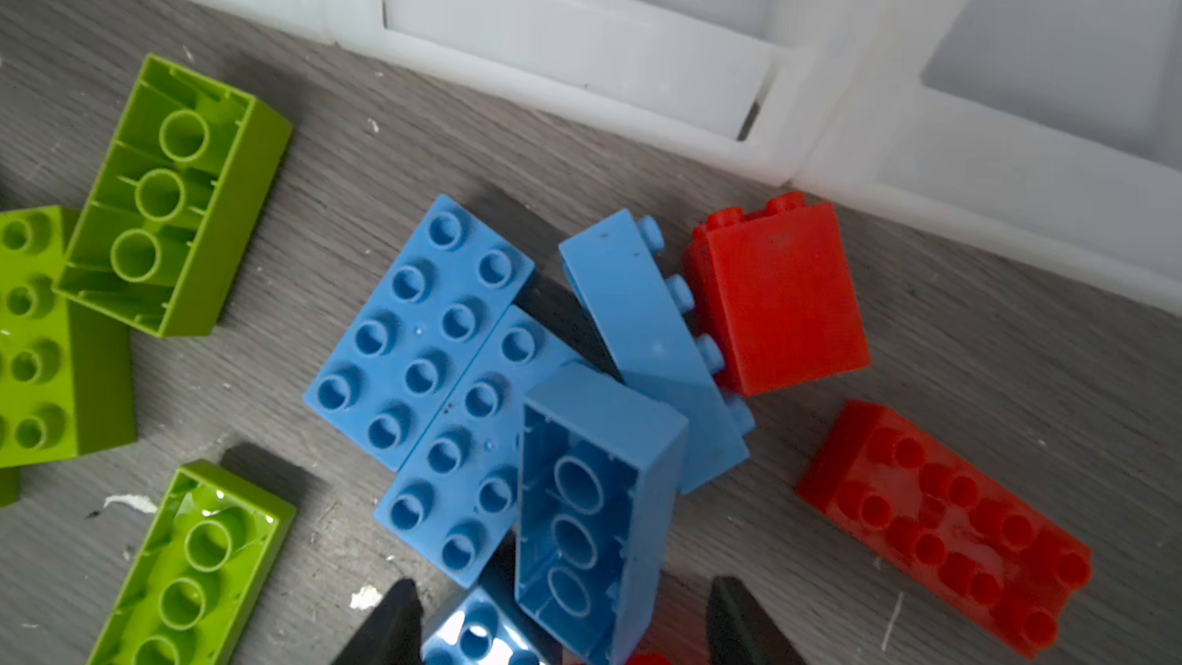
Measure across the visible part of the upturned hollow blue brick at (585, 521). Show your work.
True size: about 6.0 cm
Endpoints: (559, 643), (615, 383)
Size in the image = sqrt((615 - 559)^2 + (643 - 383)^2) = 266 px
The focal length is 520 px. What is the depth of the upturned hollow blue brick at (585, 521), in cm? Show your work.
Distance = focal length * true size / size in the image = 520 * 6.0 / 266 = 11.7 cm
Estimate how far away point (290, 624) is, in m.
0.153
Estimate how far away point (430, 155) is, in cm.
15.8
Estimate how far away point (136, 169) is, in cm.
14.3
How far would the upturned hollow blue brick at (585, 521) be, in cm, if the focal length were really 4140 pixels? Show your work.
Distance = focal length * true size / size in the image = 4140 * 6.0 / 266 = 93.4 cm
